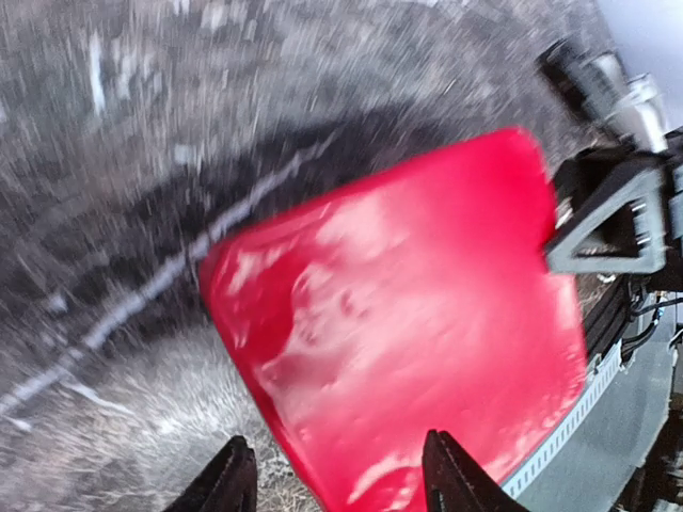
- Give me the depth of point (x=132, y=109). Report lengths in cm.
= 15.1
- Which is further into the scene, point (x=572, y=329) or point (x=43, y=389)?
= point (x=572, y=329)
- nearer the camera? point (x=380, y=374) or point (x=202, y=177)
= point (x=380, y=374)
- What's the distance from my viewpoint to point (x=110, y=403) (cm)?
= 14.9
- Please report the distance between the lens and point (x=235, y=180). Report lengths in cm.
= 17.5
